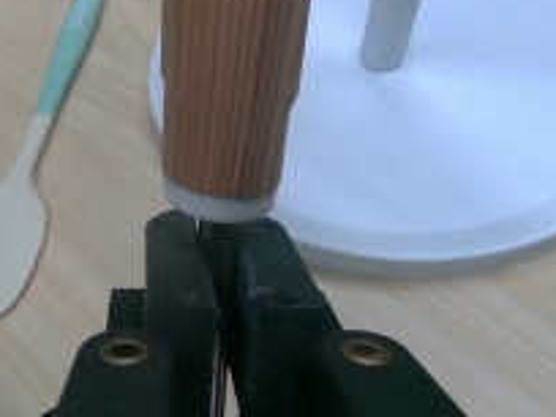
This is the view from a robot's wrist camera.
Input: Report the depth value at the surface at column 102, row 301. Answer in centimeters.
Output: Around 21.7 centimetres.
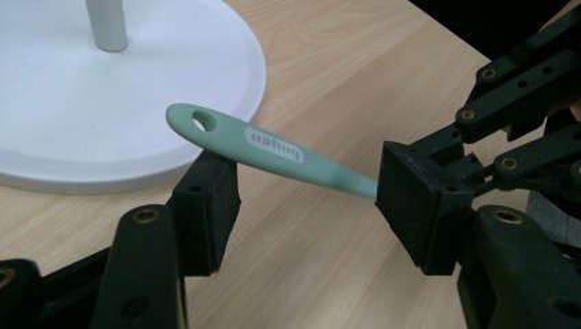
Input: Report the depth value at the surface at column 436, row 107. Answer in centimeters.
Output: Around 29.6 centimetres.
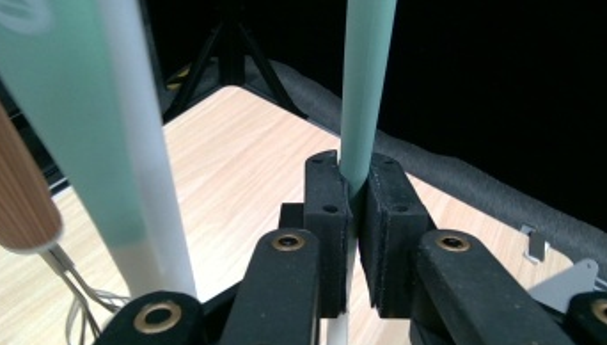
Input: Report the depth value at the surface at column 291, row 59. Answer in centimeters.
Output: Around 143.0 centimetres.
